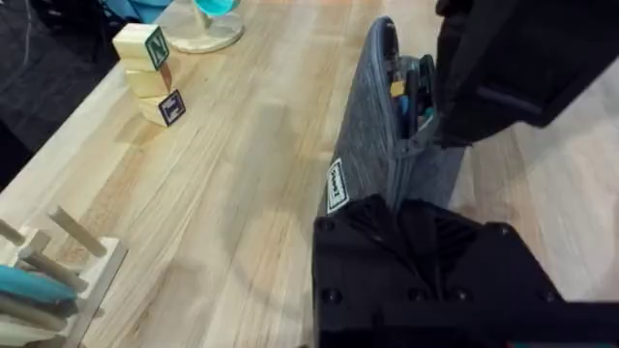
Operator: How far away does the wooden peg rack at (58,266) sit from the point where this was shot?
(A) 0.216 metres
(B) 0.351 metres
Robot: (A)
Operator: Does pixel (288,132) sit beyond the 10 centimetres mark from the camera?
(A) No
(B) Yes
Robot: (B)
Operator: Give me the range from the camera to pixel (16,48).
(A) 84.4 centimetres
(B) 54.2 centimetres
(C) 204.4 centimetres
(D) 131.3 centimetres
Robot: (C)
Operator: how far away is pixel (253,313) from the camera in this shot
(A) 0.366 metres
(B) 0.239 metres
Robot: (B)
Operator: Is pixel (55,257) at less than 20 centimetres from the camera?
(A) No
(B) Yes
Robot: (A)
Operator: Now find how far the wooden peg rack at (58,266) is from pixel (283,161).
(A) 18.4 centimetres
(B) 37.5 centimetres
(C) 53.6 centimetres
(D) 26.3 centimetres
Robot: (A)
